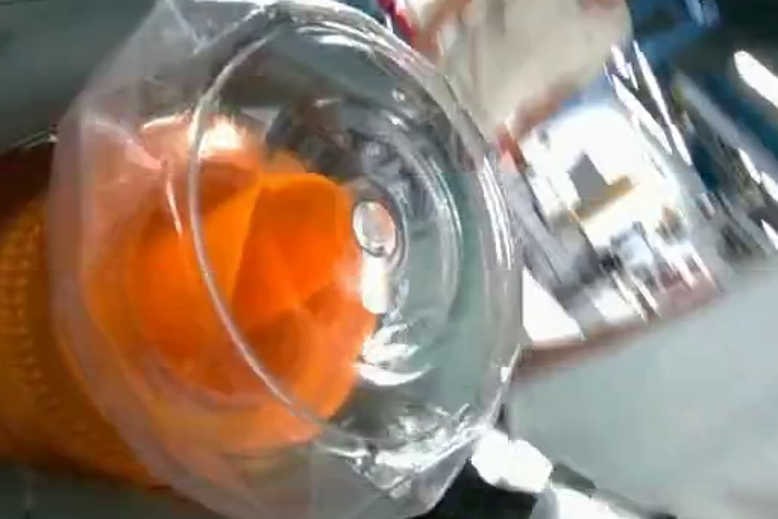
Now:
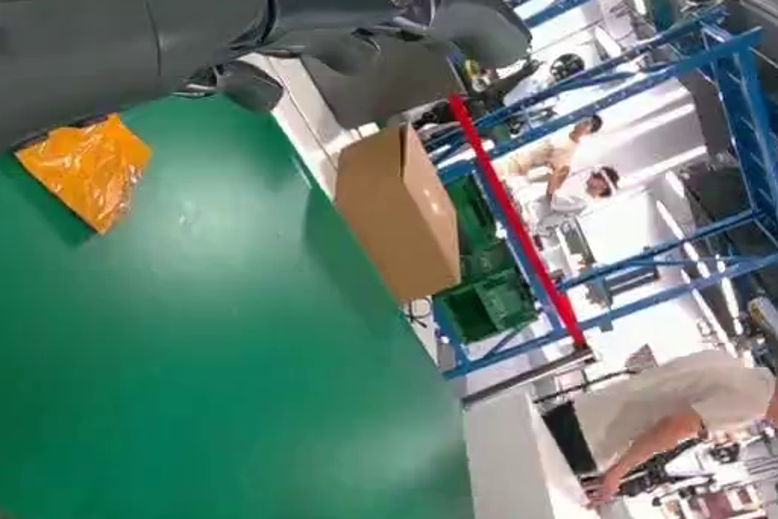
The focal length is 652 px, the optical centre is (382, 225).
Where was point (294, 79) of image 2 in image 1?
out of view
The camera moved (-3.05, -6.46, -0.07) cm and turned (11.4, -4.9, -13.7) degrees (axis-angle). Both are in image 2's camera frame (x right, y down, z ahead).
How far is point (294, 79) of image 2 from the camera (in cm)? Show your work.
Same point in image 1: out of view, so can't triangulate
Depth ~ 109.6 cm
